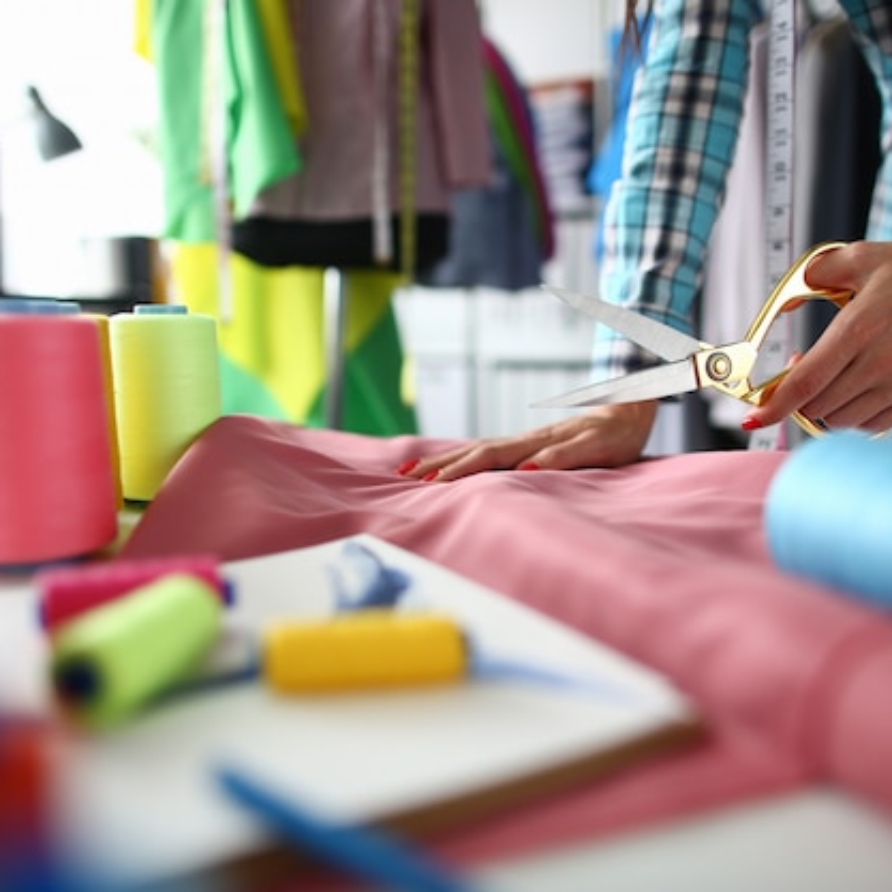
farther from viewpoint the notebook @ [358, 734] vs the gold-handled scissors @ [694, 351]: the gold-handled scissors
straight-line distance the notebook @ [358, 734] to the gold-handled scissors @ [694, 351]: 14.5 inches
depth of the pink thread spool @ [28, 437]: 20.6 inches
